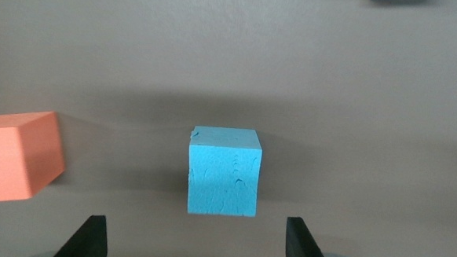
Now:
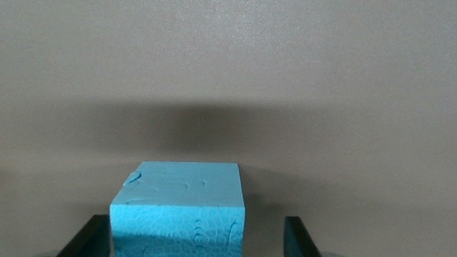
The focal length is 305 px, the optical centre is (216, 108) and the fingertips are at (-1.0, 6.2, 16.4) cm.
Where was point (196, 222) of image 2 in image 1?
[235, 156]
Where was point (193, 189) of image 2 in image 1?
[231, 141]
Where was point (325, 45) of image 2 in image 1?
[315, 58]
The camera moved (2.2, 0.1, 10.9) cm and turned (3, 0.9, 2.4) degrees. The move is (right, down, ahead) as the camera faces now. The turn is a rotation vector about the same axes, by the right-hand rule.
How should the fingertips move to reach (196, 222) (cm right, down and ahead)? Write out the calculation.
In image 1: (235, 156)
Lens distortion: small
Without the rotation = (235, 156) rotated by (-3, -0.9, -2.4) degrees = (233, 172)
Shift in y = 172 - 222 = -50 px
Pixels from centre = 172 - 108 = 64 px
Depth = (focal length * move down - pixels from centre * move ahead) / shift = (305 * 0.1 - 64 * 10.9) / (-50) = (30.5 - 697.6) / (-50) = -667.1 / (-50) = 13.3 cm
Right of the camera = (x - centre x) * depth / focal length = (196 - 216) * 13.3 / 305 = -0.9 cm
Down from the camera = (y - centre y) * depth / focal length = (222 - 108) * 13.3 / 305 = 5.0 cm
From the fingertips = (right, down, depth) - fingertips = (-0.9, 5.0, 13.3) - (-1.0, 6.2, 16.4) = (0.1, -1.2, -3.1) cm
Would the fingertips close on that exact spot? maybe
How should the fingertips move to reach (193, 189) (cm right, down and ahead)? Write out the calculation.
In image 1: (231, 141)
Lens distortion: small
Without the rotation = (231, 141) rotated by (-3, -0.9, -2.4) degrees = (228, 157)
Shift in x = 228 - 193 = 35 px
Pixels from centre = 228 - 216 = 12 px
Depth = (focal length * move right - pixels from centre * move ahead) / shift = (305 * 2.2 - 12 * 10.9) / 35 = (671 - 130.8) / 35 = 540.2 / 35 = 15.4 cm
Right of the camera = (x - centre x) * depth / focal length = (193 - 216) * 15.4 / 305 = -1.2 cm
Down from the camera = (y - centre y) * depth / focal length = (189 - 108) * 15.4 / 305 = 4.1 cm
From the fingertips = (right, down, depth) - fingertips = (-1.2, 4.1, 15.4) - (-1.0, 6.2, 16.4) = (-0.2, -2.1, -1.0) cm
Would the fingertips close on that exact spot? no
